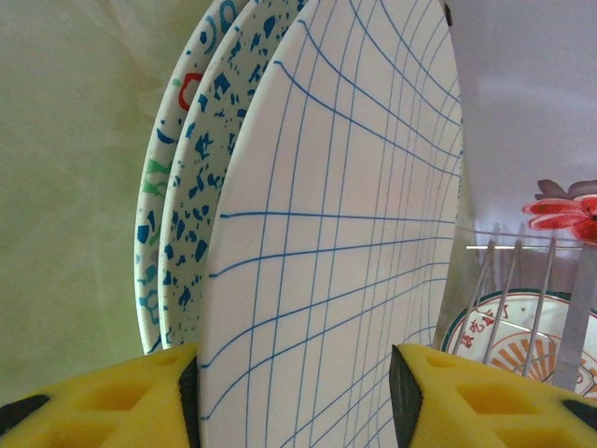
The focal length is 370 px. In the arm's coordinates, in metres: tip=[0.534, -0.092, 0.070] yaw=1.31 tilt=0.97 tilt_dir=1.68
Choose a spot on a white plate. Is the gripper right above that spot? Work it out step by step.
White plate: pixel (328, 259)
Where the gripper would land: (270, 325)
Error right in the image ≈ 0.038 m
Error up in the image ≈ 0.009 m
Image right, in the arm's axes = (cos(yaw), sin(yaw)) = (cos(1.31), sin(1.31)) = (0.258, 0.966)
Image up, in the arm's axes = (-sin(yaw), cos(yaw)) = (-0.966, 0.258)
Move = error right × image right + error up × image up = 0.038 × (0.258, 0.966) + 0.009 × (-0.966, 0.258) = (0.001, 0.039) m
Goal = tip + move = (0.534, -0.092) + (0.001, 0.039) = (0.535, -0.053) m
Length of the move = √(0.001² + 0.039²) = 0.039 m
Lined up (within 0.02 m)? 0.039 ≥ 0.02, so no
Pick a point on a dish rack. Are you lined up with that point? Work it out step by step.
Dish rack: pixel (510, 273)
Where the gripper would land: (270, 325)
Error right in the image ≈ 0.346 m
Error up in the image ≈ -0.076 m, ignoring height (the point only appears above the landing spot because of the viewpoint)
Image right, in the arm's axes = (cos(yaw), sin(yaw)) = (cos(1.31), sin(1.31)) = (0.258, 0.966)
Image up, in the arm's axes = (-sin(yaw), cos(yaw)) = (-0.966, 0.258)
Move = error right × image right + error up × image up = 0.346 × (0.258, 0.966) + (-0.076) × (-0.966, 0.258) = (0.163, 0.315) m
Goal = tip + move = (0.534, -0.092) + (0.163, 0.315) = (0.697, 0.223) m
Length of the move = √(0.163² + 0.315²) = 0.355 m
Lined up (within 0.02 m)? 0.355 ≥ 0.02, so no
